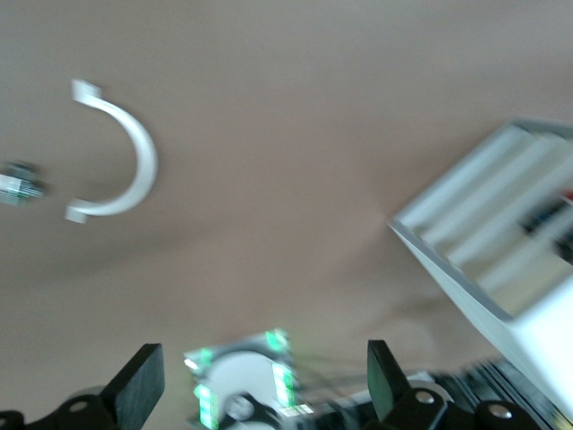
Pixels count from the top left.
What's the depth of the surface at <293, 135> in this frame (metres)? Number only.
0.528
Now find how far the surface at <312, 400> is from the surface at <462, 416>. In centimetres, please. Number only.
76.3
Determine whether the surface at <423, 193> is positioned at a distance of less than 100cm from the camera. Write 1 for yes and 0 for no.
1
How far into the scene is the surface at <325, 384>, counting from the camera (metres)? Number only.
0.766
